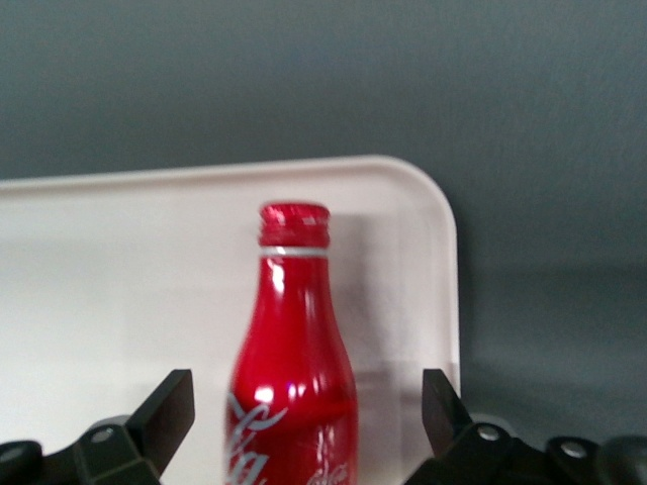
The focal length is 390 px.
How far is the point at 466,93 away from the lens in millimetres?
181

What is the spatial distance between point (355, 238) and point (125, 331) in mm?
129

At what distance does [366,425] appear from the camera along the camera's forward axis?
7.03 inches

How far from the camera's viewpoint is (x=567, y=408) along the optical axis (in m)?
0.17

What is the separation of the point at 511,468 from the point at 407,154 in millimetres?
134

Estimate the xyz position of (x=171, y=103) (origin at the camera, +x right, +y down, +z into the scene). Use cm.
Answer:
(-8.4, -7.5, 20.7)

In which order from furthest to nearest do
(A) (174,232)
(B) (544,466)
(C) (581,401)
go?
(A) (174,232) → (C) (581,401) → (B) (544,466)

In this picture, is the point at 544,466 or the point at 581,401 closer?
the point at 544,466

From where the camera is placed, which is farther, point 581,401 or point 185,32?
point 185,32

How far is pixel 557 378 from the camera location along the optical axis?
6.56 inches

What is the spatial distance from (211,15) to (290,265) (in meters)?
0.15

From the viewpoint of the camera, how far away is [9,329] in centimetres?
21.4

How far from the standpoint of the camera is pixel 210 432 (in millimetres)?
190

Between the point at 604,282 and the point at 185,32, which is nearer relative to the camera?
the point at 604,282

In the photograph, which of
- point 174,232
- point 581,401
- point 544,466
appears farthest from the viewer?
point 174,232

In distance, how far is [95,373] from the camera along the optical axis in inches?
7.99

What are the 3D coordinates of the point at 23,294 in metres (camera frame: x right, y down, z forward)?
(-0.169, 0.029, 0.214)

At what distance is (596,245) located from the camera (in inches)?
6.58

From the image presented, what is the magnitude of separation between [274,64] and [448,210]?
11.4cm

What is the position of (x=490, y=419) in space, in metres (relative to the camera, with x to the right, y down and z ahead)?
(0.072, 0.078, 0.170)

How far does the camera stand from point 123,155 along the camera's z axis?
8.26 inches

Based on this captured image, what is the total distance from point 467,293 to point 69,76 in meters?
0.24

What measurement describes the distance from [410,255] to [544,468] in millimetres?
101
